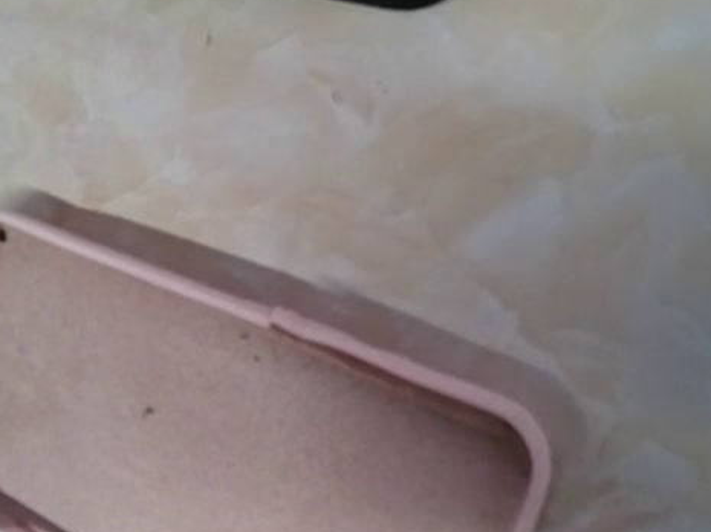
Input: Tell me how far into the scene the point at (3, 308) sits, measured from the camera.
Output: 18.7 cm
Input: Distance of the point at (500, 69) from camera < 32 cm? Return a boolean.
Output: True
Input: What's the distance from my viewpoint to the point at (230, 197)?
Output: 17.5 cm
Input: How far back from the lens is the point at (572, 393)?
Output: 15.0 cm
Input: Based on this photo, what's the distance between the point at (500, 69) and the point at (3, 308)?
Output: 13.3 cm
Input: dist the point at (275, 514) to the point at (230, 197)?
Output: 7.1 cm
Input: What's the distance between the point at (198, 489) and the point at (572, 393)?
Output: 8.4 cm
